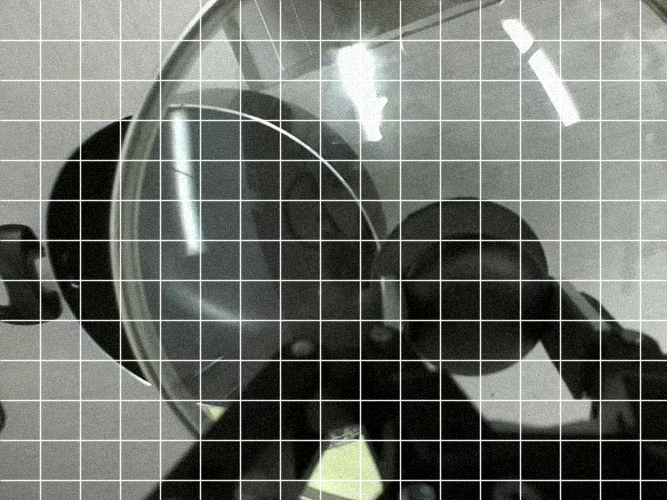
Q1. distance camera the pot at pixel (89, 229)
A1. Close to 39.2 cm.

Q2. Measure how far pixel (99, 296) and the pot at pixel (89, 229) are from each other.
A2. I'd say 5.2 cm.

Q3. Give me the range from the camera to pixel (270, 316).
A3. Roughly 21.7 cm from the viewpoint.

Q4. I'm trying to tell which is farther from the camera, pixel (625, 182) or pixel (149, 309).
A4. That would be pixel (625, 182).

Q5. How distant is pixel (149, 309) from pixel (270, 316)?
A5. Roughly 4.9 cm.

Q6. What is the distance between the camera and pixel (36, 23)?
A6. Looks like 42.2 cm.

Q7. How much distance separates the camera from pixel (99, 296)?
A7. 40.5 cm, roughly.

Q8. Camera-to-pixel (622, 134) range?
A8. About 38.6 cm from the camera.

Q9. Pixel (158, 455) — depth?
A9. Depth: 61.6 cm.

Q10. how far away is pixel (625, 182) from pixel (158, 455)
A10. About 57.5 cm.

